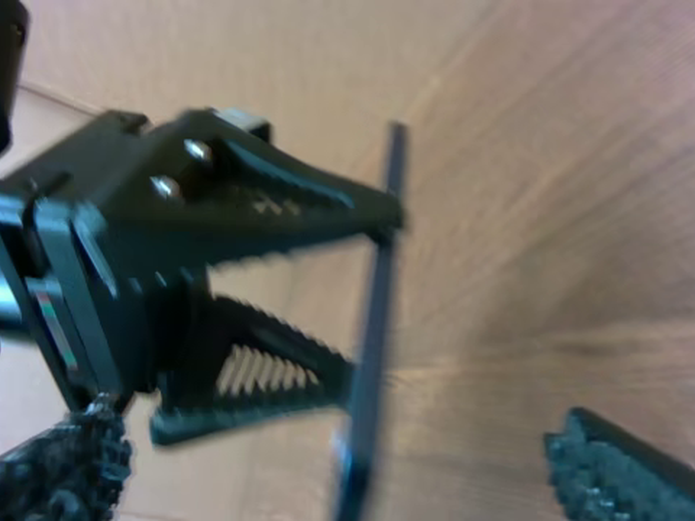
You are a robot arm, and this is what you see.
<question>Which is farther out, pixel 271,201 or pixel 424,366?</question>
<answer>pixel 424,366</answer>
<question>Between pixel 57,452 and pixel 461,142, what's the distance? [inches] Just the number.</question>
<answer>17</answer>
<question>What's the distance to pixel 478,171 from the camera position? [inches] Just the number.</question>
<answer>16</answer>
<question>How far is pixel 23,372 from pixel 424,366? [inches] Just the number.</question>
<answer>28</answer>
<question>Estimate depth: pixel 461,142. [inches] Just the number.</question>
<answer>18</answer>
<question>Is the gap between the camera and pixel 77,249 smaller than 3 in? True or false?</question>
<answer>false</answer>
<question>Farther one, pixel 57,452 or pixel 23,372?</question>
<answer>pixel 23,372</answer>
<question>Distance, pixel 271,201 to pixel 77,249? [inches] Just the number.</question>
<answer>2</answer>
